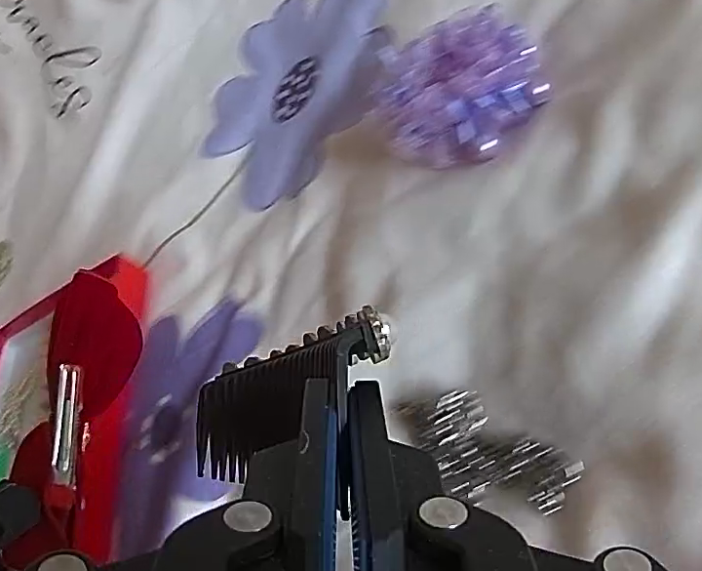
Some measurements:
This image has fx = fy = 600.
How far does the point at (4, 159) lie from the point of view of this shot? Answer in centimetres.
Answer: Close to 57.2 cm.
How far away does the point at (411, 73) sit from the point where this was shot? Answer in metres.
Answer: Somewhere near 0.267 m.
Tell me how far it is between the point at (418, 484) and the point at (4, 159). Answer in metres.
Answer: Somewhere around 0.641 m.
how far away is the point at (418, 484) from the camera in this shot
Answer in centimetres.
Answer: 9.2 cm from the camera.
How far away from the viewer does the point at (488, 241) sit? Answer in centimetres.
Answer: The camera is 23.7 cm from the point at (488, 241).
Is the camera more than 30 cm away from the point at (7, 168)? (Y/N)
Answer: Y
